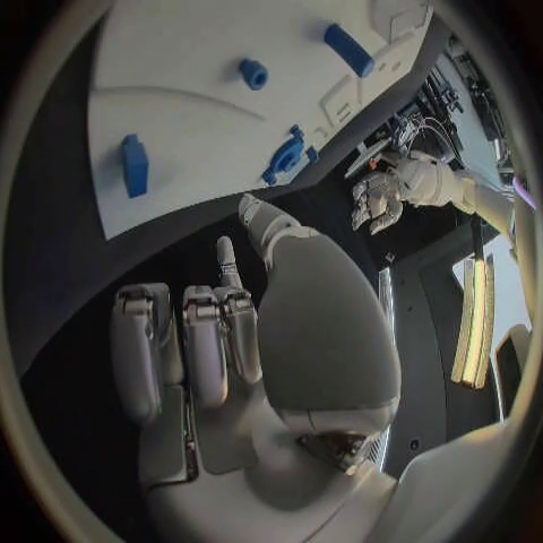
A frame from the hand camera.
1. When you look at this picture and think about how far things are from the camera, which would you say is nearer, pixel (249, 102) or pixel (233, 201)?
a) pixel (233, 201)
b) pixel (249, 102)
b
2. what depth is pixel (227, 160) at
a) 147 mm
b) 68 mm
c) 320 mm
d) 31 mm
a
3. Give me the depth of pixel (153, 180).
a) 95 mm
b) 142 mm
a
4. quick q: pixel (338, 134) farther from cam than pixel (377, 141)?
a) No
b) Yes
a
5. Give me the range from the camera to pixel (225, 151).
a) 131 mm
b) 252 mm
a
